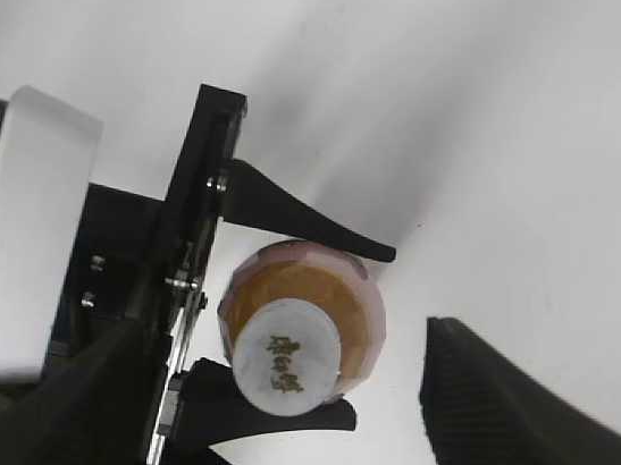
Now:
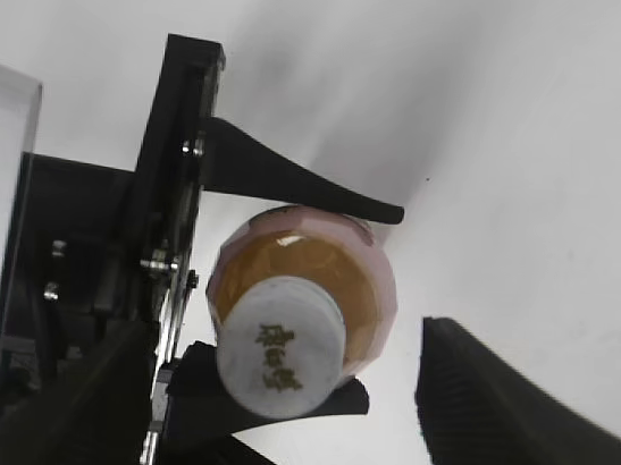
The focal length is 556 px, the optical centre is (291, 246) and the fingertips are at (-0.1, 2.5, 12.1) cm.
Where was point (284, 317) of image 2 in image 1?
[291, 331]
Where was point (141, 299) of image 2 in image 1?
[160, 314]
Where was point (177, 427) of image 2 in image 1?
[186, 430]
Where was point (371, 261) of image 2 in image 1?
[365, 293]
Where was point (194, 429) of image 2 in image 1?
[200, 433]
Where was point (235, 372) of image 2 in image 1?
[247, 374]
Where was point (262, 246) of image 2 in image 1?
[271, 273]
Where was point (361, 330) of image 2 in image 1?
[354, 350]
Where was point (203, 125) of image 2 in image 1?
[226, 164]
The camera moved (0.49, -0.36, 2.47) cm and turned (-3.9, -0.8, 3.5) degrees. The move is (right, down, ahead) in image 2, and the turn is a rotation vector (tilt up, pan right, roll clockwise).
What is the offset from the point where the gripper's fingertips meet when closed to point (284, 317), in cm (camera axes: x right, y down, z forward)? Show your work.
In image 1: (291, 331)
Lens distortion: small
With the camera's turn undone = (291, 331) rotated by (3.9, 0.8, -3.5) degrees = (303, 292)
Disparity in y = 292 - 317 = -25 px
Pixels from centre = 292 - 246 = 46 px
Depth = (focal length * move down - pixels from centre * move ahead) / disparity = (556 * (-0.36) - 46 * 2.47) / (-25) = (-200.16 - 113.62) / (-25) = -313.78 / (-25) = 12.6 cm
Right of the camera = (x - centre x) * depth / focal length = (284 - 291) * 12.6 / 556 = -0.2 cm
Down from the camera = (y - centre y) * depth / focal length = (317 - 246) * 12.6 / 556 = 1.6 cm
From the fingertips = (right, down, depth) - fingertips = (-0.2, 1.6, 12.6) - (-0.1, 2.5, 12.1) = (-0.1, -0.9, 0.5) cm
Between the fingers? maybe
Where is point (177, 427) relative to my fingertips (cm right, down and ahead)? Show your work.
In image 1: (186, 430)
Lens distortion: small
With the camera's turn undone = (186, 430) rotated by (3.9, 0.8, -3.5) degrees = (206, 394)
Disparity in y = 394 - 427 = -33 px
Pixels from centre = 394 - 246 = 148 px
Depth = (focal length * move down - pixels from centre * move ahead) / disparity = (556 * (-0.36) - 148 * 2.47) / (-33) = (-200.16 - 365.56) / (-33) = -565.72 / (-33) = 17.1 cm
Right of the camera = (x - centre x) * depth / focal length = (177 - 291) * 17.1 / 556 = -3.5 cm
Down from the camera = (y - centre y) * depth / focal length = (427 - 246) * 17.1 / 556 = 5.6 cm
From the fingertips = (right, down, depth) - fingertips = (-3.5, 5.6, 17.1) - (-0.1, 2.5, 12.1) = (-3.4, 3.1, 5.0) cm
Between the fingers? no
